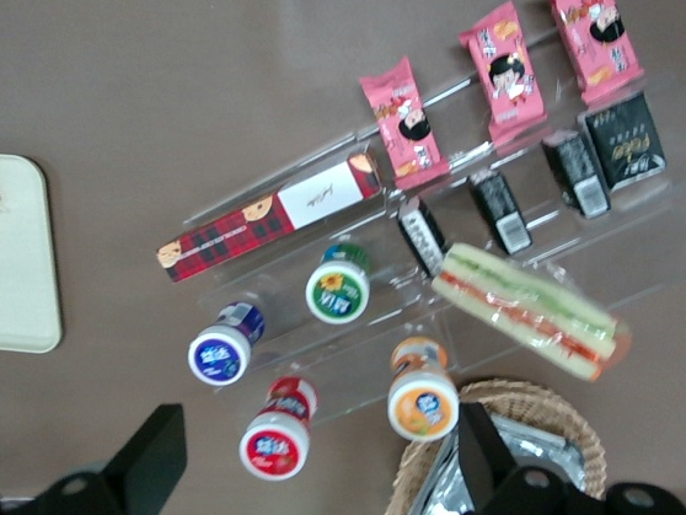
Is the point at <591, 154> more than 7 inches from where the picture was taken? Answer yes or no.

Yes.

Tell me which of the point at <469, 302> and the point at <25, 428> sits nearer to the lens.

The point at <469, 302>.

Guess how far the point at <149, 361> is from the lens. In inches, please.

25.7 inches.

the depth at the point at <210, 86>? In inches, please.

21.4 inches.

